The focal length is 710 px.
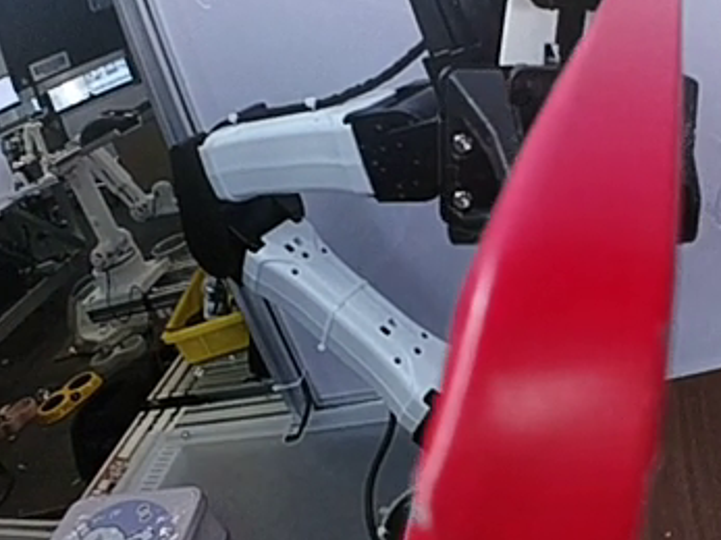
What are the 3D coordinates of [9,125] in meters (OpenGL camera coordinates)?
(-2.134, 0.840, -3.848)

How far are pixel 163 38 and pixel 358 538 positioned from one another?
1.744 ft

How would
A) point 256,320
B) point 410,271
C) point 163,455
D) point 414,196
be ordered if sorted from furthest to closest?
point 163,455, point 256,320, point 410,271, point 414,196

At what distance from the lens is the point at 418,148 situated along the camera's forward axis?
0.38 meters

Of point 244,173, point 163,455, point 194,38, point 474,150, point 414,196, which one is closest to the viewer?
point 474,150

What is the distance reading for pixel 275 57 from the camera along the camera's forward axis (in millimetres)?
673

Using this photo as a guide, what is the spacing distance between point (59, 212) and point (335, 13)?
3.71 metres

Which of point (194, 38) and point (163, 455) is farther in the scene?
point (163, 455)

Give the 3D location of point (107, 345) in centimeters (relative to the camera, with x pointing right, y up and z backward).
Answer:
(-115.3, -34.3, -305.8)

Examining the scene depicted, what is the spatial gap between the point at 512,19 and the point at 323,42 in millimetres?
382

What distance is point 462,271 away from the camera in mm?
740

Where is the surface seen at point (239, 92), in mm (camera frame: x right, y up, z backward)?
(-125, 179, -699)

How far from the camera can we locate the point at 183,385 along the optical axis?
40.03 inches

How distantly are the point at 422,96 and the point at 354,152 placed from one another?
0.06 m

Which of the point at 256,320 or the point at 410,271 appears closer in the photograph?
the point at 410,271

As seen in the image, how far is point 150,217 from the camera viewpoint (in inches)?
57.45

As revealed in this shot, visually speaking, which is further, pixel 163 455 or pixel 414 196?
pixel 163 455

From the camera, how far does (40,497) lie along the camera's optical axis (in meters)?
2.31

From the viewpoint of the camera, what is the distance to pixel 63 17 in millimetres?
752

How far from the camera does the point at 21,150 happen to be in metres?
3.78

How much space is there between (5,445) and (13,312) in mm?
1067

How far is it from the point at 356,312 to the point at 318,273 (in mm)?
44

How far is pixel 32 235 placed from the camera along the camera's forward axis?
12.822 feet
